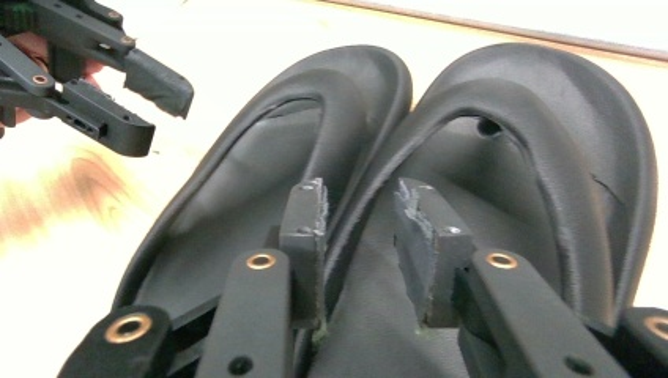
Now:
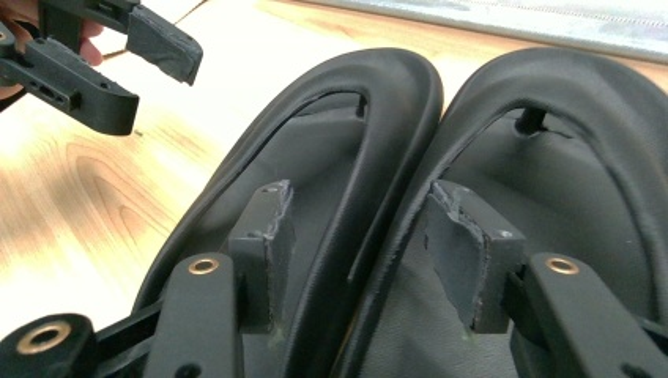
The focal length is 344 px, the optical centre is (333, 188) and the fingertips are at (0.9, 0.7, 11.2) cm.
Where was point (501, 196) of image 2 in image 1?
[457, 193]
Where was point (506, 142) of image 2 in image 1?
[467, 142]
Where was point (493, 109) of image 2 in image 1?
[438, 117]
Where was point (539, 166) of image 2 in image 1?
[495, 166]
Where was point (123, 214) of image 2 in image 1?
[112, 214]
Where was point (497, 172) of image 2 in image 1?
[455, 171]
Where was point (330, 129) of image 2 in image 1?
[300, 131]
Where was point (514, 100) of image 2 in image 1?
[457, 108]
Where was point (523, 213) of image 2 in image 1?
[474, 210]
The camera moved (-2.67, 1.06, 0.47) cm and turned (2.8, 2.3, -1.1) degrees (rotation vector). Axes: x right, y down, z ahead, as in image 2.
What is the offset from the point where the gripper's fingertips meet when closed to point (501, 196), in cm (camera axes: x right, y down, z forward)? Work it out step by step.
Same point in image 1: (457, 193)
Lens distortion: small
With the camera's turn undone = (457, 193) rotated by (-2.8, -2.3, 1.1) degrees = (442, 212)
Shift in x = 442 - 501 = -59 px
Pixels from centre = 442 - 333 = 109 px
Depth = (focal length * move right - pixels from centre * move ahead) / shift = (344 * (-2.67) - 109 * 0.47) / (-59) = (-918.48 - 51.23) / (-59) = -969.71 / (-59) = 16.4 cm
Right of the camera = (x - centre x) * depth / focal length = (501 - 333) * 16.4 / 344 = 8.0 cm
Down from the camera = (y - centre y) * depth / focal length = (196 - 188) * 16.4 / 344 = 0.4 cm
Offset = (right, down, depth) - fingertips = (8.0, 0.4, 16.4) - (0.9, 0.7, 11.2) = (7.1, -0.3, 5.2) cm
Between the fingers? no
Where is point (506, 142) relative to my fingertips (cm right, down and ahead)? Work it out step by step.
Same point in image 1: (467, 142)
Lens distortion: small
With the camera's turn undone = (467, 142) rotated by (-2.8, -2.3, 1.1) degrees = (451, 162)
Shift in x = 451 - 506 = -55 px
Pixels from centre = 451 - 333 = 118 px
Depth = (focal length * move right - pixels from centre * move ahead) / shift = (344 * (-2.67) - 118 * 0.47) / (-55) = (-918.48 - 55.46) / (-55) = -973.94 / (-55) = 17.7 cm
Right of the camera = (x - centre x) * depth / focal length = (506 - 333) * 17.7 / 344 = 8.9 cm
Down from the camera = (y - centre y) * depth / focal length = (142 - 188) * 17.7 / 344 = -2.4 cm
Offset = (right, down, depth) - fingertips = (8.9, -2.4, 17.7) - (0.9, 0.7, 11.2) = (8.0, -3.1, 6.5) cm
Between the fingers? no
